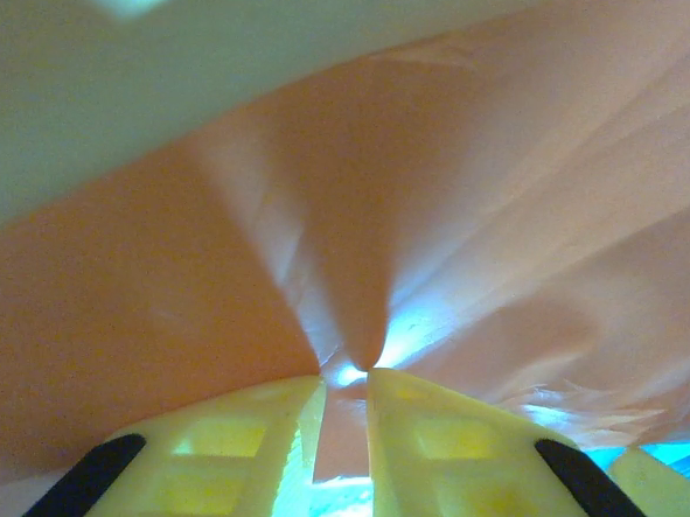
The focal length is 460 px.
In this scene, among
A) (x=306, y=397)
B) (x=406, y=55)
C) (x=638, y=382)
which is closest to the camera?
(x=406, y=55)

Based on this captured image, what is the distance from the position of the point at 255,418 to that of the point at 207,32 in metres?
0.055

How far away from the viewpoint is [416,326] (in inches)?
3.62

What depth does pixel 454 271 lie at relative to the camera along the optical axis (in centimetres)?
8.6

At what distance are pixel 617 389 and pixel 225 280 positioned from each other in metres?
0.152

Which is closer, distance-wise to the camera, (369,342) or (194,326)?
(194,326)

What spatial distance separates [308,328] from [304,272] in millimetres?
12

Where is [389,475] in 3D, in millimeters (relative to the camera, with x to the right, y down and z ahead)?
(6, 29, 62)

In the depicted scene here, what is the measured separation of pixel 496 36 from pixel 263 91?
0.031m

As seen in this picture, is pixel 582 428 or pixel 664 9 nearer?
pixel 664 9

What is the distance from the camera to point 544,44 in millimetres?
61

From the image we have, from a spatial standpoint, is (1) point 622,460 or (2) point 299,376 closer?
(2) point 299,376

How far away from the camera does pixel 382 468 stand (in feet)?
0.228

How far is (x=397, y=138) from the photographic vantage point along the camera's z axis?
6.1 cm

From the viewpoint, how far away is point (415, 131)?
0.202ft

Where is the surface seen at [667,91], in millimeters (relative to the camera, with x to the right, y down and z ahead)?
(55, -29, 78)

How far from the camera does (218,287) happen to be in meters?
0.061

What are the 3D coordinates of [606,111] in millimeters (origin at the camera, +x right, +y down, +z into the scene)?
(43, -24, 74)

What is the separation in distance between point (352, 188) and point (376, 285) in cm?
2.1

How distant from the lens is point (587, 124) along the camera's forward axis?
0.074 metres

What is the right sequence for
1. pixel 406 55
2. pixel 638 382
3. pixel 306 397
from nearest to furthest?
pixel 406 55 < pixel 306 397 < pixel 638 382

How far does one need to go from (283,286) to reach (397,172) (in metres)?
0.023

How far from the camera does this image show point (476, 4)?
0.174 feet
